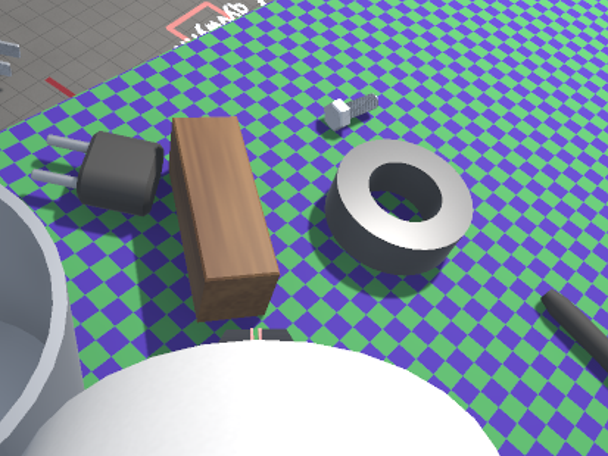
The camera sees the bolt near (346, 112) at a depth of 29 cm.
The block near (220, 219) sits 21 cm from the camera.
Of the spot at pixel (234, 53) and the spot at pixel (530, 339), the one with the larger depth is the spot at pixel (234, 53).
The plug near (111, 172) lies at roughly 23 cm from the camera.
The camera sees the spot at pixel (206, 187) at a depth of 22 cm.
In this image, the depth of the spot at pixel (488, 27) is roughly 38 cm.
